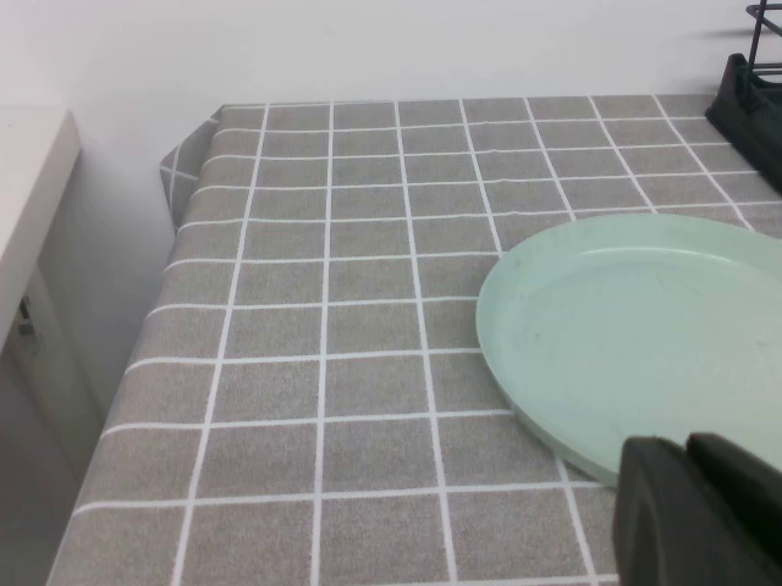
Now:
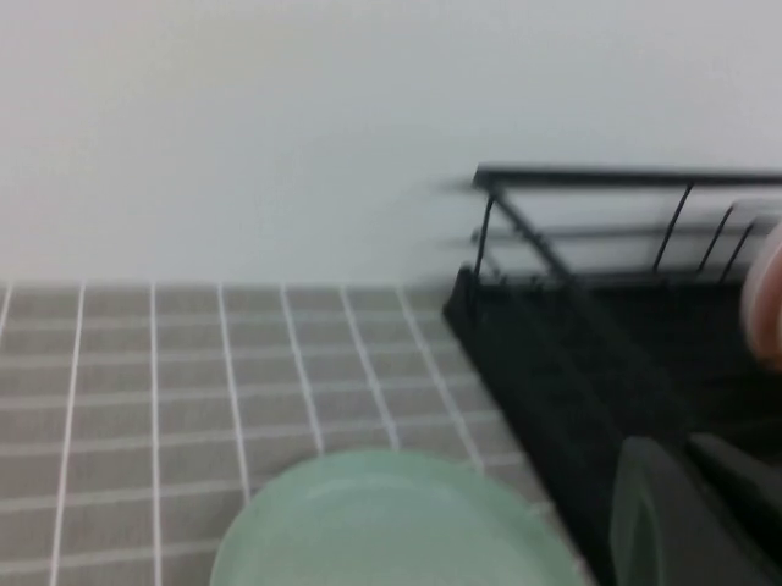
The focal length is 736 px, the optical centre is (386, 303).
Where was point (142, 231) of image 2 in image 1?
[385, 40]
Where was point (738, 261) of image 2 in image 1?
out of view
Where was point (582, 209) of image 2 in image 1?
out of view
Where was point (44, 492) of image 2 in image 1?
[311, 253]
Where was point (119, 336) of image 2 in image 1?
[367, 139]
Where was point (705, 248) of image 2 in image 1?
out of view
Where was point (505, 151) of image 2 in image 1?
out of view
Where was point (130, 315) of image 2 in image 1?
[377, 123]
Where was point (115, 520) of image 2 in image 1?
[377, 275]
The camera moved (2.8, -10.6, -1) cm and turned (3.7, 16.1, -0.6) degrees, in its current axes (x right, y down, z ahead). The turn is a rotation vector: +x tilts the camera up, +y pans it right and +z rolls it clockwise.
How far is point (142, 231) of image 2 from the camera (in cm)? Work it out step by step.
Same point in image 1: (385, 40)
Lens distortion: small
Corrected for the turn = (385, 40) rotated by (-3.7, -16.1, 0.6) degrees = (177, 82)
Disparity in y = 82 - 231 = -149 px
Pixels from centre = 82 - 303 = -221 px
Depth = (focal length × move down - pixels from centre × move ahead) / disparity = (736 × (-10.6) - (-221) × (-1)) / (-149) = (-7801.6 - 221) / (-149) = -8022.6 / (-149) = 53.8 cm
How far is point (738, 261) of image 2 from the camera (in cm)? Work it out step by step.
Same point in image 1: out of view, so can't triangulate
Depth ≈ 69.0 cm
